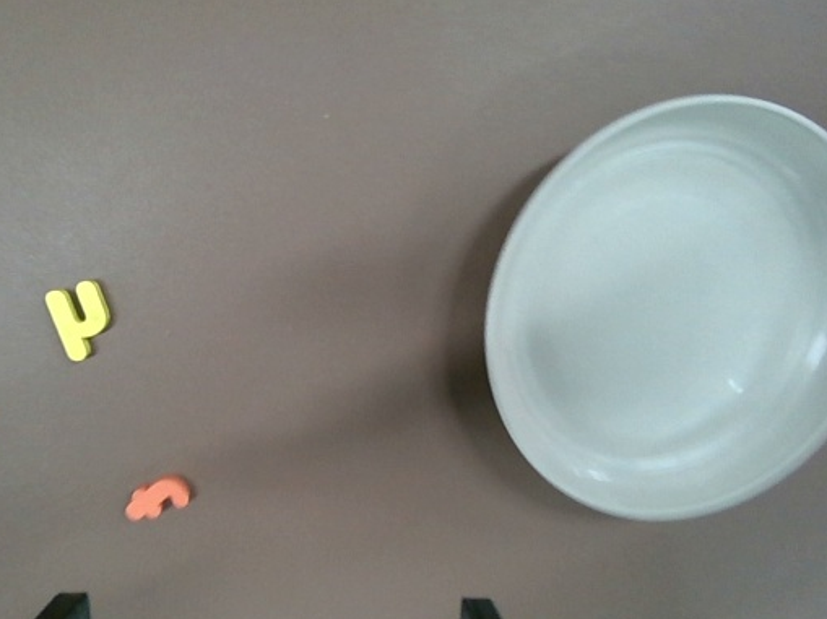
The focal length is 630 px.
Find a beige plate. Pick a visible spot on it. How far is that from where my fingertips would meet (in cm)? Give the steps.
Where the fingertips would meet: at (281, 611), depth ≈ 16.4 cm
Beige plate: at (676, 299), depth ≈ 31.2 cm
Forward = object depth - fingertip depth = 31.2 - 16.4 = 14.8 cm
Right of the fingertips ≈ 18.8 cm
Down from the fingertips ≈ -10.1 cm
Total distance = sqrt(forward^2 + right^2 + down^2) = sqrt(14.8^2 + 18.8^2 + (-10.1)^2) = 26.0 cm
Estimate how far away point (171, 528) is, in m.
0.322
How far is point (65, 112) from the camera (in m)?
0.273
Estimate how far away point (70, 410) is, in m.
0.304
